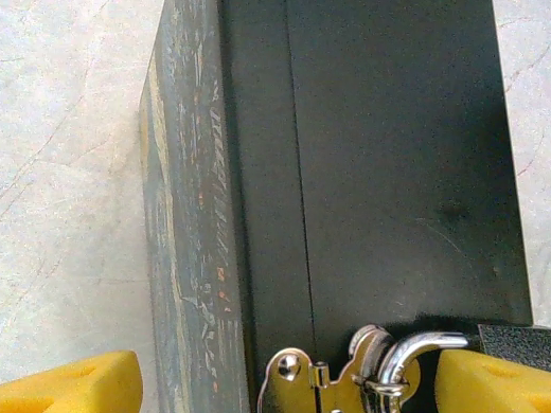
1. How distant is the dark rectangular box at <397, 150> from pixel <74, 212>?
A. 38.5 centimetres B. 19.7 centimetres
B
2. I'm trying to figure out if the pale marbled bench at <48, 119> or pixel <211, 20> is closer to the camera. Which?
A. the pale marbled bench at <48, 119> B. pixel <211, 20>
B
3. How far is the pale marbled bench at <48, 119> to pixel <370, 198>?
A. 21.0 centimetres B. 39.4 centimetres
A
